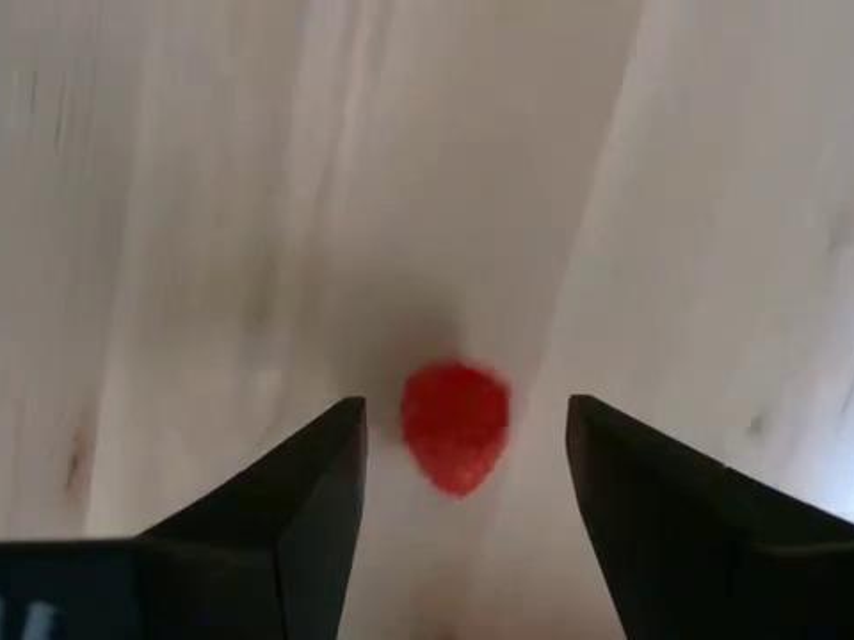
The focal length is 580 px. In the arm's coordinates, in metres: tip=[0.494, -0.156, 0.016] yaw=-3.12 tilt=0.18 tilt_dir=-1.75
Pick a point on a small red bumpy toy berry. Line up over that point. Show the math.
Small red bumpy toy berry: pixel (454, 397)
Spot straight below the gripper: (474, 413)
Offset right in the picture ≈ -0.004 m
Offset up in the picture ≈ 0.003 m
Picture right, in the arm's axes = (cos(yaw), sin(yaw)) = (cos(-3.12), sin(-3.12)) = (-1.000, -0.022)
Picture up, in the arm's axes = (-sin(yaw), cos(yaw)) = (0.022, -1.000)
Move = offset right · picture right + offset up · picture up = -0.004 · (-1.000, -0.022) + 0.003 · (0.022, -1.000) = (0.004, -0.003) m
Target = tip + move = (0.494, -0.156) + (0.004, -0.003) = (0.498, -0.159) m
Length of the move = √(0.004² + (-0.003)²) = 0.005 m
Lined up before the move (within 0.02 m)? 0.005 < 0.02, so yes
